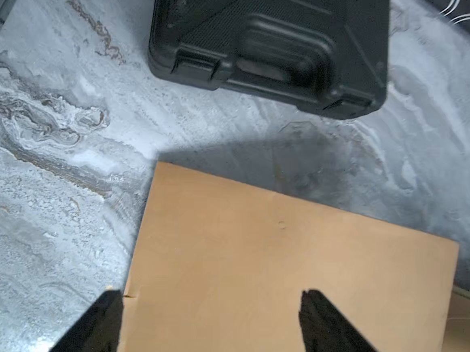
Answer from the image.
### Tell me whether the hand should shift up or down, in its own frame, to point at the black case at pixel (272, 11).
Shift up.

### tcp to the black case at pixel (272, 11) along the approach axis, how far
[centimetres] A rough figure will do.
The black case at pixel (272, 11): 20 centimetres.

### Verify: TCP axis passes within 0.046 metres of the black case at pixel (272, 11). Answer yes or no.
No.

